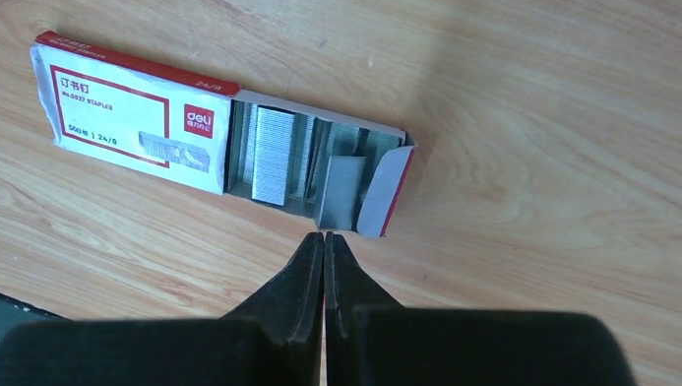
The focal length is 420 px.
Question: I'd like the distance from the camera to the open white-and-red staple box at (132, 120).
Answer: Roughly 138 millimeters from the viewpoint.

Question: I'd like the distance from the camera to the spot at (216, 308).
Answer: Roughly 204 millimeters from the viewpoint.

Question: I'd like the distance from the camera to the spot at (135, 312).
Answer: Roughly 219 millimeters from the viewpoint.

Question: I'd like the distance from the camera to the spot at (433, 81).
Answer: Roughly 126 millimeters from the viewpoint.

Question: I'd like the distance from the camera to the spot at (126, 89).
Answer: Roughly 132 millimeters from the viewpoint.

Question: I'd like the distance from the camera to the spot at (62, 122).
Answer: Roughly 144 millimeters from the viewpoint.

